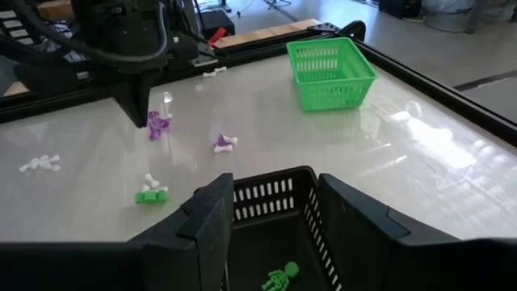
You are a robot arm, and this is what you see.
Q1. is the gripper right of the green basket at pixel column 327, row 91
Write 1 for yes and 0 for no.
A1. 0

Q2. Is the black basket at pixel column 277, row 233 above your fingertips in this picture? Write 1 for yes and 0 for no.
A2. 0

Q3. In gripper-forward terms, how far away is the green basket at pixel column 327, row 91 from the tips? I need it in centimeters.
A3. approximately 28.0 centimetres

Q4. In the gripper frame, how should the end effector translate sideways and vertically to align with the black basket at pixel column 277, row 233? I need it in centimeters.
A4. 0.9 centimetres right, then 11.6 centimetres down

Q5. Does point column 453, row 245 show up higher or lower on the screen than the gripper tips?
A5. lower

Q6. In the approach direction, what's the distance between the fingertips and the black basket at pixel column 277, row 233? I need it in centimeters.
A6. approximately 11.3 centimetres

